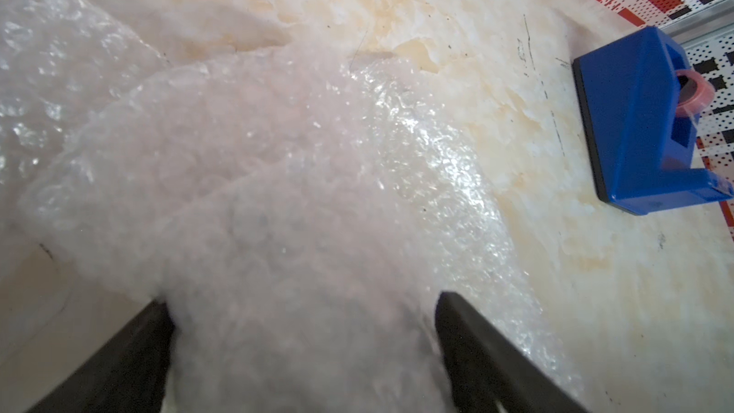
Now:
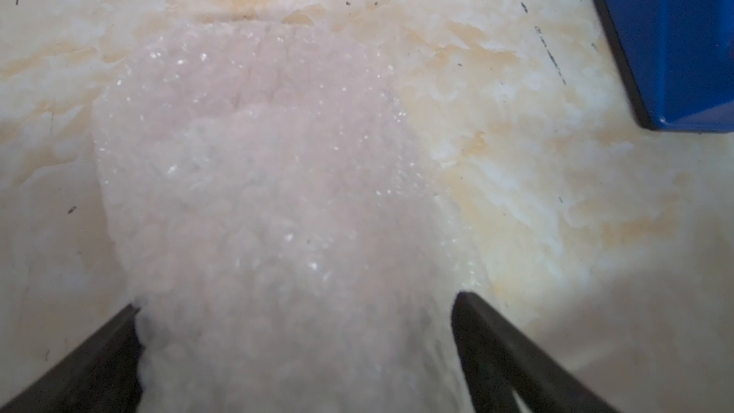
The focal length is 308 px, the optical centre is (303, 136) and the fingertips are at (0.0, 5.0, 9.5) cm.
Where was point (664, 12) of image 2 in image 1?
[626, 128]
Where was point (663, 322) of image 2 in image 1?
[605, 327]
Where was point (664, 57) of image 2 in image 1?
[622, 156]
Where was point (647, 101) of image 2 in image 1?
[607, 182]
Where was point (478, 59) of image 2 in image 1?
[521, 121]
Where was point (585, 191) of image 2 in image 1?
[571, 231]
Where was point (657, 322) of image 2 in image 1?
[602, 326]
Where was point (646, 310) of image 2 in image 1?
[597, 318]
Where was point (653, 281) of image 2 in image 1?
[600, 300]
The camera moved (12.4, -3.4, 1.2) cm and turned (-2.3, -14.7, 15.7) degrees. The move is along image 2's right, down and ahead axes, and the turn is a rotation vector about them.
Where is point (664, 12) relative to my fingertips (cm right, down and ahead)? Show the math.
In image 1: (626, 128)
Lens distortion: small
Without the rotation = (626, 128) rotated by (2.3, 14.7, -15.7) degrees = (838, -29)
Shift in x = 838 - 664 = 174 px
Pixels from centre = 838 - 303 = 535 px
Depth = (focal length * move right - pixels from centre * move ahead) / shift = (308 * 12.4 - 535 * 1.2) / 174 = (3819.2 - 642) / 174 = 3177.2 / 174 = 18.3 cm
Right of the camera ~ 21.6 cm
Down from the camera ~ -7.0 cm
Offset = (right, down, depth) - fingertips = (21.6, -7.0, 18.3) - (0.0, 5.0, 9.5) = (21.6, -12.0, 8.8) cm
Would the fingertips close on that exact spot? no
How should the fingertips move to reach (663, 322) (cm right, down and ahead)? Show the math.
In image 1: (605, 327)
Lens distortion: small
Without the rotation = (605, 327) rotated by (2.3, 14.7, -15.7) degrees = (872, 250)
Shift in x = 872 - 663 = 209 px
Pixels from centre = 872 - 303 = 569 px
Depth = (focal length * move right - pixels from centre * move ahead) / shift = (308 * 12.4 - 569 * 1.2) / 209 = (3819.2 - 682.8) / 209 = 3136.4 / 209 = 15.0 cm
Right of the camera ~ 17.7 cm
Down from the camera ~ 8.6 cm
Offset = (right, down, depth) - fingertips = (17.7, 8.6, 15.0) - (0.0, 5.0, 9.5) = (17.7, 3.6, 5.5) cm
Would the fingertips close on that exact spot? no
